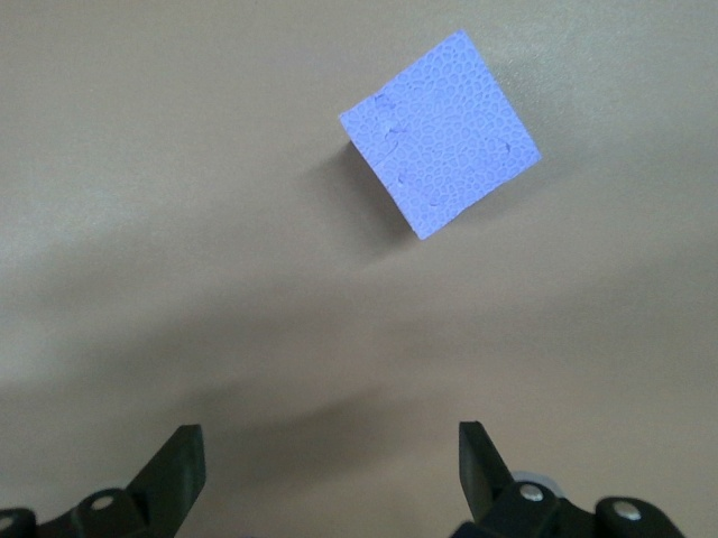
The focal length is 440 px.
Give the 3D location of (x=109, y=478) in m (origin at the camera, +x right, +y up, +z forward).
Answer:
(-0.158, -0.130, 0.270)

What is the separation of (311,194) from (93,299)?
0.468ft

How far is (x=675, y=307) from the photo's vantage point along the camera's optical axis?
0.236 metres

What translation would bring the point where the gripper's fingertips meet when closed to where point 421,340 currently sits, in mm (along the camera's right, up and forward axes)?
(44, 21, 81)

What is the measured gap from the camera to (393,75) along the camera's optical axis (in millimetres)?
224

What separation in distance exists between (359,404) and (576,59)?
8.59 inches

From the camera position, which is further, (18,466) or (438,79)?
(18,466)

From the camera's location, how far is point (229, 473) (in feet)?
0.870

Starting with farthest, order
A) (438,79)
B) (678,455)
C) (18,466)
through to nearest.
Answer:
(18,466) > (678,455) > (438,79)

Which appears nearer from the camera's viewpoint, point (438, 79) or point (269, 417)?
point (438, 79)

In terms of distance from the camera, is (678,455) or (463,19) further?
(678,455)

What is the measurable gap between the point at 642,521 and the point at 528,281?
15.6 cm

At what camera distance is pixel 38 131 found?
237mm

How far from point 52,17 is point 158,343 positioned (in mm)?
184

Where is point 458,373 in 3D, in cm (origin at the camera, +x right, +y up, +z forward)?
(5.5, -5.9, 24.7)

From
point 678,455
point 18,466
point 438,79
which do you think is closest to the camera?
point 438,79

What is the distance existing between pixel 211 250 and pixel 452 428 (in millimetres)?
172

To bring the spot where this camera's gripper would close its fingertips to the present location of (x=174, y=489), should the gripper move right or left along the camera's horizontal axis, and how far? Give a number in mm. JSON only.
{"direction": "left", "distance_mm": 43}

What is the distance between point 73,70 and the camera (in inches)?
9.10

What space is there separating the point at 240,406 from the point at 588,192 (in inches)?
9.04

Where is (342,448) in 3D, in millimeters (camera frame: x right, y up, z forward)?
(-11, -107, 259)

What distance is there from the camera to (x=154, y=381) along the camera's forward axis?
0.846 feet

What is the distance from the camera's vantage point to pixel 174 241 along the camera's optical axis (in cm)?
24.3

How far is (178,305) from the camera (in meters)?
0.249

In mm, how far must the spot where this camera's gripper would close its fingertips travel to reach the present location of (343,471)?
115

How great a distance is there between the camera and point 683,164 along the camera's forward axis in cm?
22.4

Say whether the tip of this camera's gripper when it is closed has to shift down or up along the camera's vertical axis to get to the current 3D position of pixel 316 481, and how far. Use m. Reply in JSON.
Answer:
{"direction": "down", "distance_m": 0.069}
